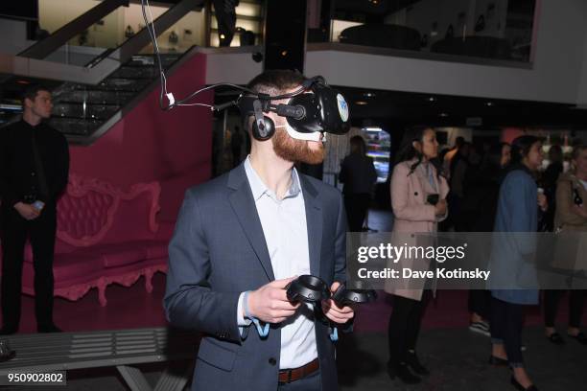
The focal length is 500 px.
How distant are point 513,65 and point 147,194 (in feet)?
21.1

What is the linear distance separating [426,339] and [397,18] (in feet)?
19.9

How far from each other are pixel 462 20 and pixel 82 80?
659cm

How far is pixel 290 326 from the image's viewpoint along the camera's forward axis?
1.58m

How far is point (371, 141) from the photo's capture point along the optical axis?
16.8 meters

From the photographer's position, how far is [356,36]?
25.9ft

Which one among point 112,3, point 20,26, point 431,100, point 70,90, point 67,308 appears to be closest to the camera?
point 67,308

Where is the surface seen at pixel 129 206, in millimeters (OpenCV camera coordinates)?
(-1917, 129, 5801)

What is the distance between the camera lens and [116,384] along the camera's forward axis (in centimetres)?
331

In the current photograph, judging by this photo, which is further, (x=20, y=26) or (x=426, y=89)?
(x=20, y=26)

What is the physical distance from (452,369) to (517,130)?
435 inches

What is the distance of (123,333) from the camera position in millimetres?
2863

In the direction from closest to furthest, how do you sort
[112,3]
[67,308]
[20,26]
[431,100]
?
[67,308] < [112,3] < [431,100] < [20,26]

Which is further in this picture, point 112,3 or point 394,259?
point 112,3

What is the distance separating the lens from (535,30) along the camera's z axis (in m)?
8.62

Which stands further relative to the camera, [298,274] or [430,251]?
[430,251]

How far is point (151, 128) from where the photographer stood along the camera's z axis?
7023 millimetres

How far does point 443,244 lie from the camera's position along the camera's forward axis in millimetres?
6379

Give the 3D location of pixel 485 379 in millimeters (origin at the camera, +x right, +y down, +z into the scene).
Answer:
(1421, 1364, 3678)

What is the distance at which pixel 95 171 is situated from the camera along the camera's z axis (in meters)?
6.18

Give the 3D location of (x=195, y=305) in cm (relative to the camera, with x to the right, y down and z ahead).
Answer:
(-28, 31, 140)

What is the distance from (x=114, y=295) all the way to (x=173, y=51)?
4.52 metres

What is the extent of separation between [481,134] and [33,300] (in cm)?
1303
